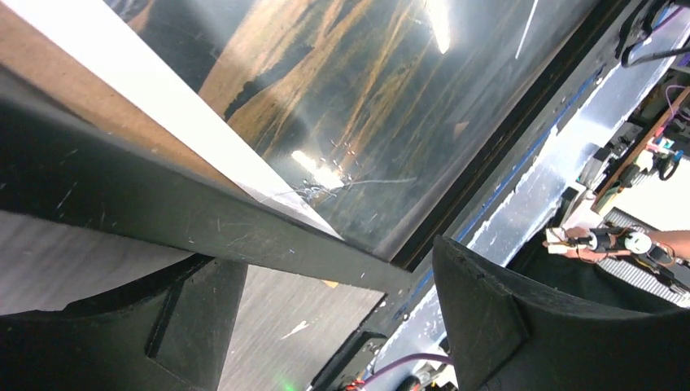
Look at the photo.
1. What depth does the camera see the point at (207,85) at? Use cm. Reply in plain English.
Roughly 9.6cm from the viewpoint.
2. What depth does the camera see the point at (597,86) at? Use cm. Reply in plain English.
Roughly 42.7cm from the viewpoint.
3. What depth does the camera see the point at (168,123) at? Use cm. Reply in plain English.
Roughly 9.4cm from the viewpoint.
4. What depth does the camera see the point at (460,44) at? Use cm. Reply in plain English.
Roughly 17.1cm from the viewpoint.
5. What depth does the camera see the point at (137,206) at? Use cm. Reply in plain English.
Roughly 9.2cm from the viewpoint.
